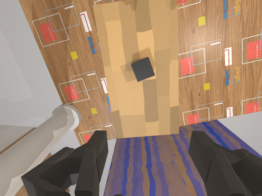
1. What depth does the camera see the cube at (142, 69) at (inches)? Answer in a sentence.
The range from the camera to the cube at (142, 69) is 14 inches.
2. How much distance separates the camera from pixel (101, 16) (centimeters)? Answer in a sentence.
The camera is separated from pixel (101, 16) by 36 centimeters.
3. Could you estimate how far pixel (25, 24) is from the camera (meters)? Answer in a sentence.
Pixel (25, 24) lies at roughly 1.02 meters from the camera.
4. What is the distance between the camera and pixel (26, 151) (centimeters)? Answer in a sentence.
The range from the camera to pixel (26, 151) is 25 centimeters.
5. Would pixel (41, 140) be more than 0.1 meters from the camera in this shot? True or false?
True
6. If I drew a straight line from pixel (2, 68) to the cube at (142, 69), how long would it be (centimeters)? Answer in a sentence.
The segment joining pixel (2, 68) and the cube at (142, 69) has a length of 138 centimeters.
